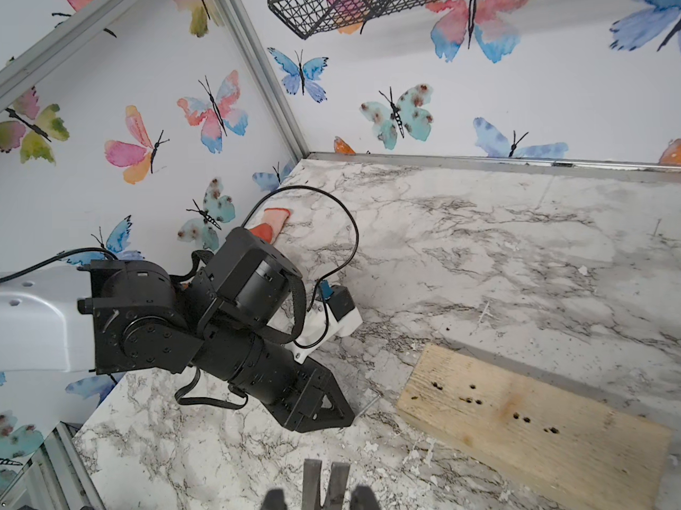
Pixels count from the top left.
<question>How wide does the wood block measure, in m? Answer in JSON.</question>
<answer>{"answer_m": 0.085}</answer>
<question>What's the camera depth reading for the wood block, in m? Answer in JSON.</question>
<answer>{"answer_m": 0.311}</answer>
